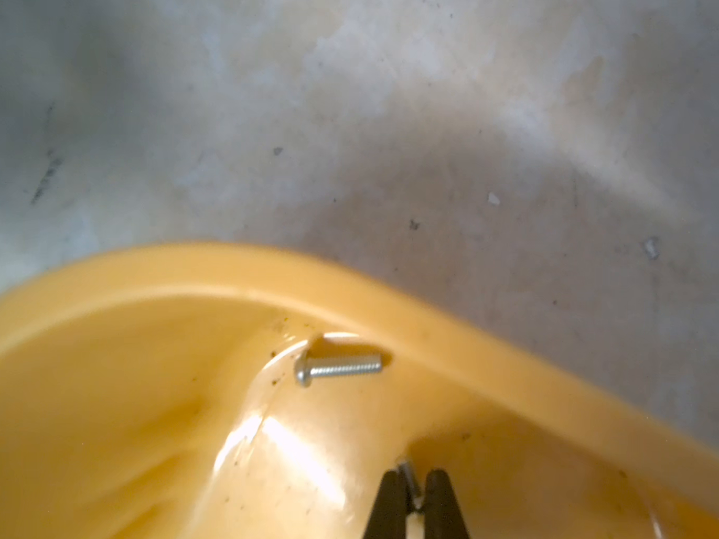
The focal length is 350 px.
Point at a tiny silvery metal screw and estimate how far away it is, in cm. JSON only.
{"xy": [345, 366], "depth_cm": 9.7}
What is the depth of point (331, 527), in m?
0.103
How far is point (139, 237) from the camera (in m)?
0.105
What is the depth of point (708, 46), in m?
0.097
